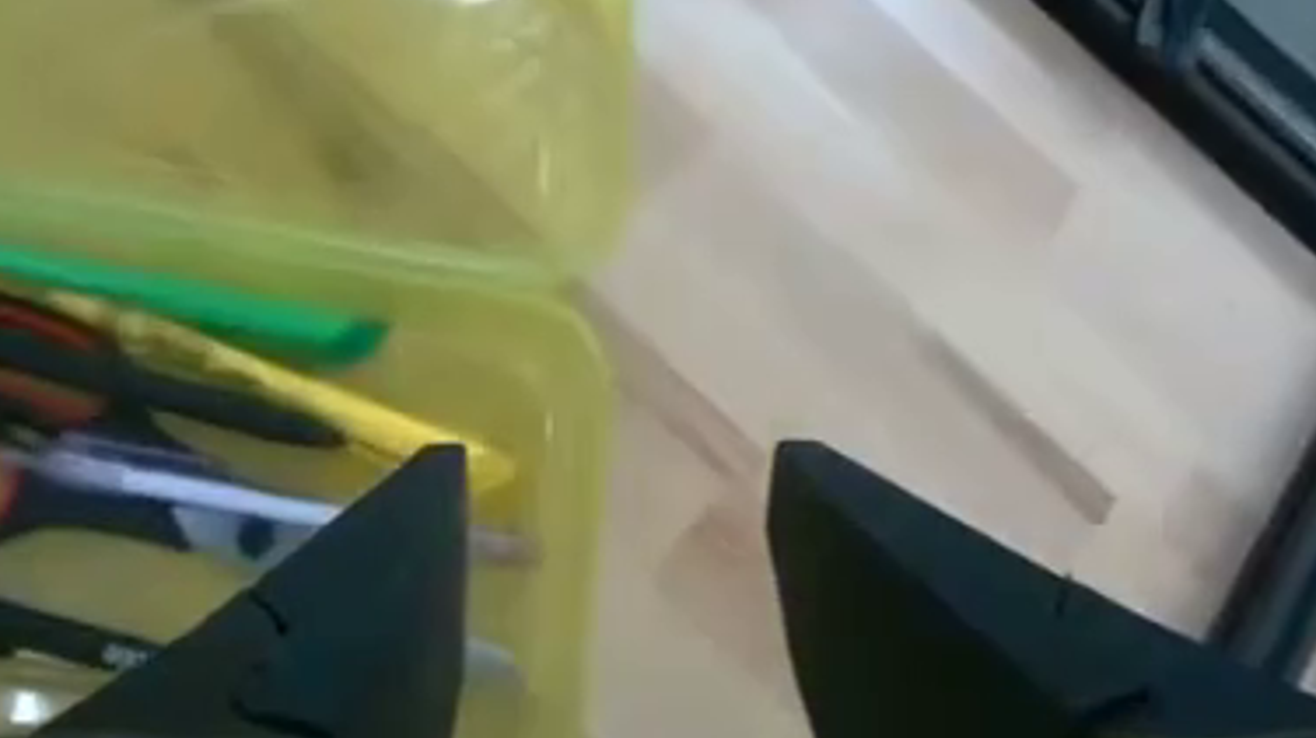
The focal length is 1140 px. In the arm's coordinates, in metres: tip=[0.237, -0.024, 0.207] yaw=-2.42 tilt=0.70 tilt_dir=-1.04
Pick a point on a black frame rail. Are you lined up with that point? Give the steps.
Black frame rail: at (1300, 187)
Spot straight below the gripper: (446, 635)
Error right in the picture ≈ 0.315 m
Error up in the picture ≈ 0.164 m
Picture right, in the arm's axes = (cos(yaw), sin(yaw)) = (cos(-2.42), sin(-2.42)) = (-0.751, -0.661)
Picture up, in the arm's axes = (-sin(yaw), cos(yaw)) = (0.661, -0.751)
Move = error right × picture right + error up × picture up = 0.315 × (-0.751, -0.661) + 0.164 × (0.661, -0.751) = (-0.128, -0.331) m
Goal = tip + move = (0.237, -0.024) + (-0.128, -0.331) = (0.109, -0.355) m
Distance to move = √((-0.128)² + (-0.331)²) = 0.355 m
Lined up (within 0.02 m)? 0.355 ≥ 0.02, so no
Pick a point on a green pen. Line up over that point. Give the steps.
Green pen: at (127, 292)
Spot straight below the gripper: (446, 635)
Error right in the picture ≈ -0.093 m
Error up in the picture ≈ 0.090 m
Picture right, in the arm's axes = (cos(yaw), sin(yaw)) = (cos(-2.42), sin(-2.42)) = (-0.751, -0.661)
Picture up, in the arm's axes = (-sin(yaw), cos(yaw)) = (0.661, -0.751)
Move = error right × picture right + error up × picture up = -0.093 × (-0.751, -0.661) + 0.090 × (0.661, -0.751) = (0.129, -0.006) m
Goal = tip + move = (0.237, -0.024) + (0.129, -0.006) = (0.366, -0.030) m
Distance to move = √(0.129² + (-0.006)²) = 0.129 m
Lined up before moving (within 0.02 m)? 0.129 ≥ 0.02, so no
